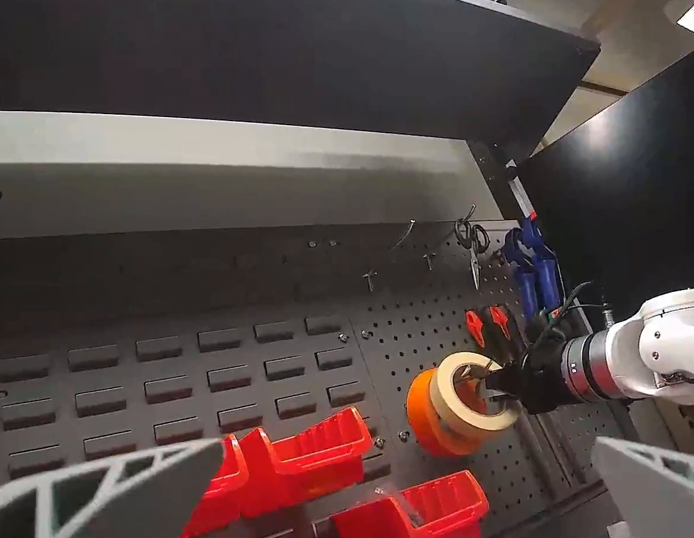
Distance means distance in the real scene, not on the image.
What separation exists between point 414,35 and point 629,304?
0.508 meters

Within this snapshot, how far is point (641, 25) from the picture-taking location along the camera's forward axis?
3.960 feet

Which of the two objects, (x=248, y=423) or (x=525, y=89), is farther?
(x=525, y=89)

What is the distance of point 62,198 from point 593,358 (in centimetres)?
75.0

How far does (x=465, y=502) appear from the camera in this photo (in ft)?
1.929

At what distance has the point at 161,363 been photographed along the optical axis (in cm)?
66.5

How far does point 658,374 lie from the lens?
0.506 m

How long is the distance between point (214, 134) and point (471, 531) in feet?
2.544

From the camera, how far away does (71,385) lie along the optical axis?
610mm

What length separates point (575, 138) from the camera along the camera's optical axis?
86.2 cm

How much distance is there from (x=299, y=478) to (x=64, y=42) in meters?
0.557

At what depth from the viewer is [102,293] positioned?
0.675 m

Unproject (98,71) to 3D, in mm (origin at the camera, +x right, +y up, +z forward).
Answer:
(-311, 247, 708)

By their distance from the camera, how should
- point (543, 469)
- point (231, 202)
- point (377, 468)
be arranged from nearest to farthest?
point (377, 468)
point (543, 469)
point (231, 202)

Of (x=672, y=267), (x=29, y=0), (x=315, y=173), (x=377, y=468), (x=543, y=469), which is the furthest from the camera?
(x=315, y=173)

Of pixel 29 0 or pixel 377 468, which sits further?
pixel 377 468

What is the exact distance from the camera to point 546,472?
815 millimetres

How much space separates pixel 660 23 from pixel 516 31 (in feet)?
1.964

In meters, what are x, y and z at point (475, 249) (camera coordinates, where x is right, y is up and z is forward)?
(0.192, 0.030, 0.842)

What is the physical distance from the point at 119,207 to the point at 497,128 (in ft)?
2.306

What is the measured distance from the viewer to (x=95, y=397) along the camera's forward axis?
0.613 metres

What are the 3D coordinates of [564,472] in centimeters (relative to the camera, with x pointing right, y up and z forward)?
(33.4, -31.5, 82.9)
